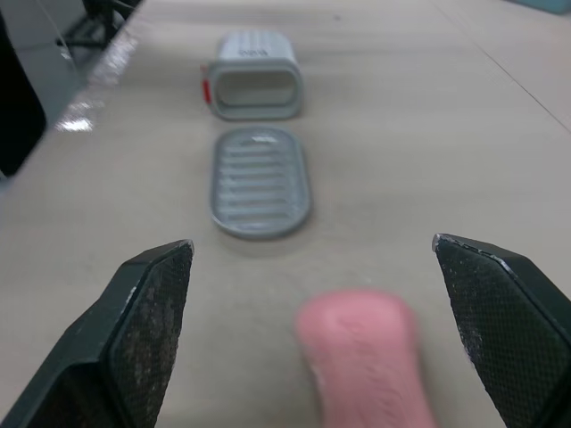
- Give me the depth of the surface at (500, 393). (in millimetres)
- 72 mm.
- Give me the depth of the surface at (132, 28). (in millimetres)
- 379 mm.
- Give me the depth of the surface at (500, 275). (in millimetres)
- 71 mm.
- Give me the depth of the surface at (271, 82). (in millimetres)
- 243 mm.
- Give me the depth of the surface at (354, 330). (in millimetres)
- 127 mm.
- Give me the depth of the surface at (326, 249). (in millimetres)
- 176 mm.
